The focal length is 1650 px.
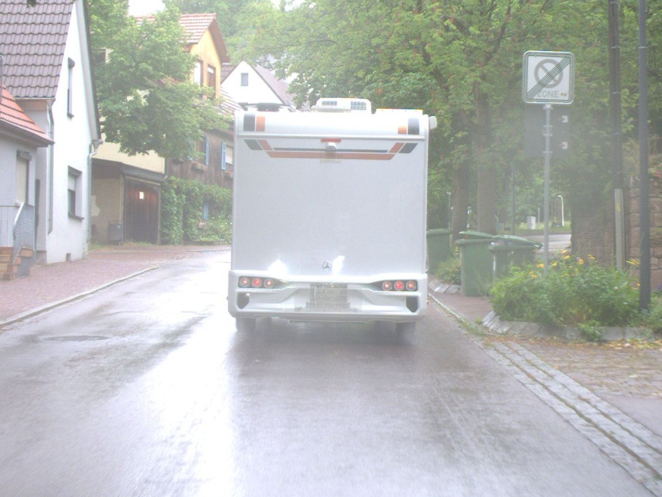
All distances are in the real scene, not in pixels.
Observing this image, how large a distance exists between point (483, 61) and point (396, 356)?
46.5ft

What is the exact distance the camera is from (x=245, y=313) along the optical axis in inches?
714

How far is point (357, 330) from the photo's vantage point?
18.0m

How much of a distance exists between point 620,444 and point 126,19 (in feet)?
142

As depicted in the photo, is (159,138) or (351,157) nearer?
(351,157)

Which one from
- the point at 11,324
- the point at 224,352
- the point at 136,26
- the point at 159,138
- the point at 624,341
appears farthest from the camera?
the point at 159,138

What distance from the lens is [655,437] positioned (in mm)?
11341

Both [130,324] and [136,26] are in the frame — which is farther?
[136,26]

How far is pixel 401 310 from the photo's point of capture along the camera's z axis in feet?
59.5

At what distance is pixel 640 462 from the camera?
1014 cm

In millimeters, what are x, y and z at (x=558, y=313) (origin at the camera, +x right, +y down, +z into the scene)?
(2711, 764, 19667)

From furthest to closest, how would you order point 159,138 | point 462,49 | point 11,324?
point 159,138 > point 462,49 > point 11,324

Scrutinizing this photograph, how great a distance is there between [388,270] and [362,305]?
1.61 feet

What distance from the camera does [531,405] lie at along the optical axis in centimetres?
1300

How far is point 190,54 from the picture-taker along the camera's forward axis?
5353 cm

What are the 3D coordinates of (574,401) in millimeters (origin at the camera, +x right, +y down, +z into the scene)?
(2002, 1242, 13576)

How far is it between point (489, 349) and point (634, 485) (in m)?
9.09

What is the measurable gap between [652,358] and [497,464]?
8.11 m

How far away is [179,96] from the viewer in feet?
178

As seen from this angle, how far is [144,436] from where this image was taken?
1109 centimetres

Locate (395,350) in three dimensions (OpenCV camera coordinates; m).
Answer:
(0.70, 1.10, 18.01)

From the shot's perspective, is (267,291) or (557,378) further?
(267,291)

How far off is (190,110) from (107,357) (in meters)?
38.2
